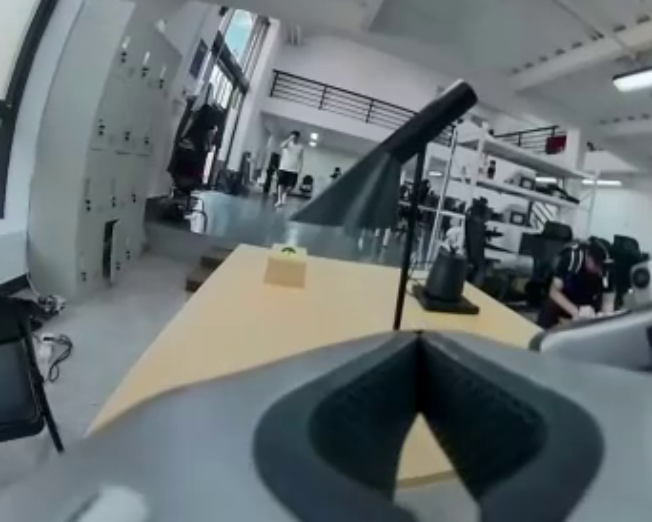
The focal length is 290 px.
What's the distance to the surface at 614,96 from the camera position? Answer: 181.8 centimetres
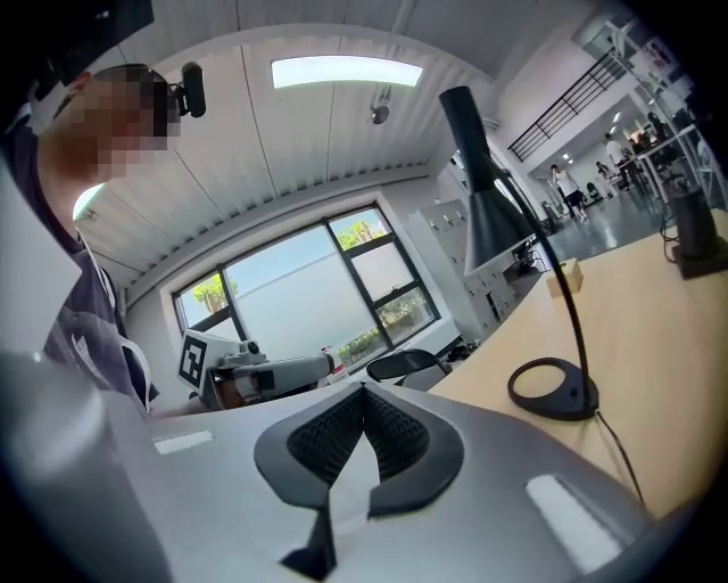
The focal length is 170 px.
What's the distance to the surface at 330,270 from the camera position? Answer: 234.1 centimetres
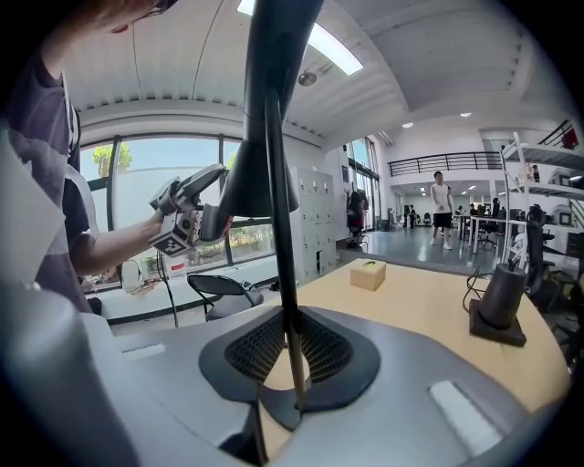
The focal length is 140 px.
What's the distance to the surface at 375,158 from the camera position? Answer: 514.9 centimetres
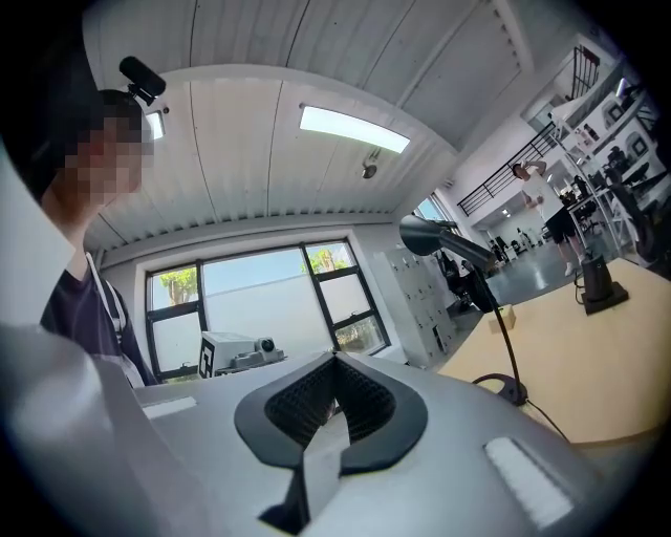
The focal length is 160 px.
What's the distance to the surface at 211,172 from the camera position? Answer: 121.1 centimetres
